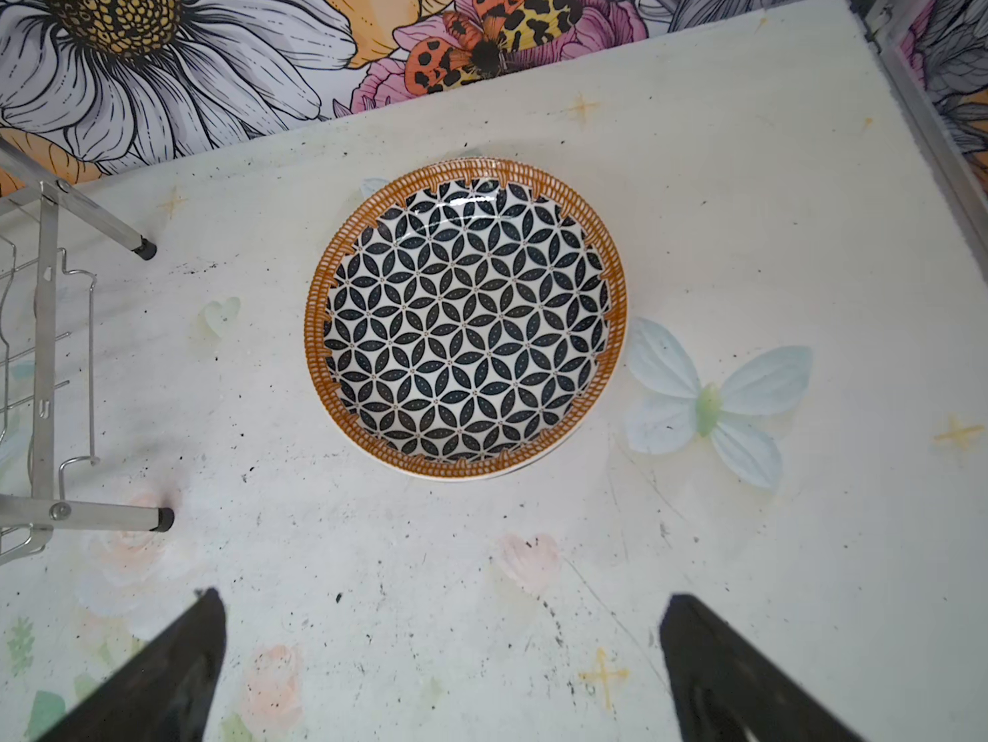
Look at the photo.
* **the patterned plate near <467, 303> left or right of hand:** right
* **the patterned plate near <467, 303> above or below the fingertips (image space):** above
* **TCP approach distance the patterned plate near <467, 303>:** 23.3 centimeters
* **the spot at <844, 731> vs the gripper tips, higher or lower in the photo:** lower
